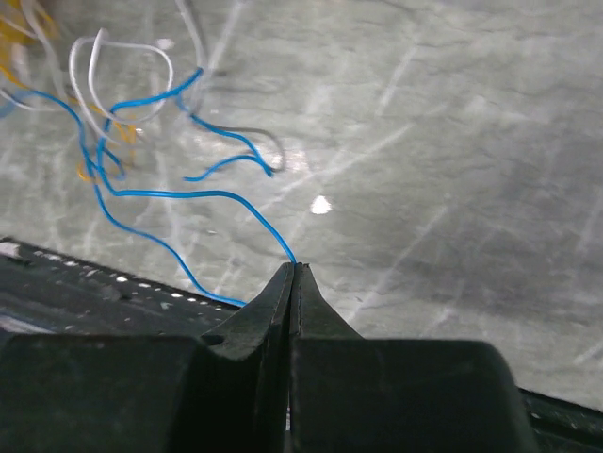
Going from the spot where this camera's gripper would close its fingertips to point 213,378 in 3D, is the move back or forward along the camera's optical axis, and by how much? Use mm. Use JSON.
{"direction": "back", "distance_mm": 108}

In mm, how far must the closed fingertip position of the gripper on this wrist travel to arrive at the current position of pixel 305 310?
56

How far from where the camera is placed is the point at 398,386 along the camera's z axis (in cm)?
3.1

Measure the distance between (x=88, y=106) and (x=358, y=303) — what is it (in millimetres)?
178

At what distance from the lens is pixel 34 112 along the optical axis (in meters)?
0.205

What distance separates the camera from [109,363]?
0.105 ft

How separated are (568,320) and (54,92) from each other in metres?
0.285

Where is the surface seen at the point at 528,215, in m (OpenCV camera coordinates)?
(0.096, -0.004, 0.161)

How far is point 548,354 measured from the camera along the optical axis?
0.593 ft

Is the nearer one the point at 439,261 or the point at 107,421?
the point at 107,421

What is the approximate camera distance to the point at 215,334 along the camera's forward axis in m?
0.076

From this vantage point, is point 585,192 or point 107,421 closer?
point 107,421

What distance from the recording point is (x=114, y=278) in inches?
9.15

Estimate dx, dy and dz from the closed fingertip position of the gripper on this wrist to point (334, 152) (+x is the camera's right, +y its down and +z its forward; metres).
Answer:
(0.017, -0.052, 0.023)

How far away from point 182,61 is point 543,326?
0.214 meters

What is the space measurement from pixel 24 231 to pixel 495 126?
280 millimetres

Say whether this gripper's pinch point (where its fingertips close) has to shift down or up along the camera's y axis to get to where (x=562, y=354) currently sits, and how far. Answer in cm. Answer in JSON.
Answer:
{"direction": "down", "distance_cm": 4.5}

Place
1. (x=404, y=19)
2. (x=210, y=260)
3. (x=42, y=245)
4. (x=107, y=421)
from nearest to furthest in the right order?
(x=107, y=421), (x=404, y=19), (x=210, y=260), (x=42, y=245)

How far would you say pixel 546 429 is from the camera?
0.190 metres

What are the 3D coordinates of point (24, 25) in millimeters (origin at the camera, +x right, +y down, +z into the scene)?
(-146, -102, 188)

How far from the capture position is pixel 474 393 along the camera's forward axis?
30mm

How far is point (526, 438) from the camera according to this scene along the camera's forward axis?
0.094ft

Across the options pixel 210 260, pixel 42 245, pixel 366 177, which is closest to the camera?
pixel 366 177

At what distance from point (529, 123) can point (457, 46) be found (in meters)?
0.042

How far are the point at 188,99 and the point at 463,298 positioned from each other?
0.545 ft

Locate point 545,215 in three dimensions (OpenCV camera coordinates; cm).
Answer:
(10.3, -0.4, 15.9)

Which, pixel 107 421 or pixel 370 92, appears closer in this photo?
pixel 107 421
